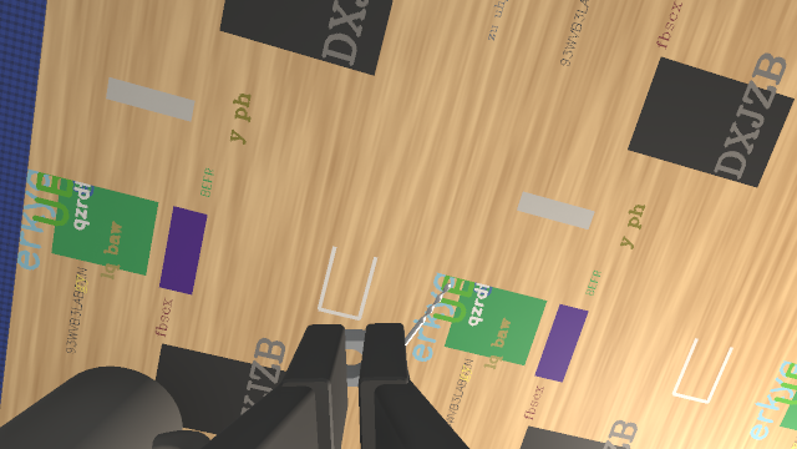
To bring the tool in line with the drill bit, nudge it right.
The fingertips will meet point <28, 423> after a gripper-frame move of 14.5 cm to the left, 5.5 cm down and 5.1 cm forward.
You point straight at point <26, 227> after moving 17.5 cm to the left and 2.0 cm up.
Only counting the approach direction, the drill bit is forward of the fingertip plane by 9.7 cm.
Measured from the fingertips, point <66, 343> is 19.5 cm away.
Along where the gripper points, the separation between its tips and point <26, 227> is 9.7 cm.
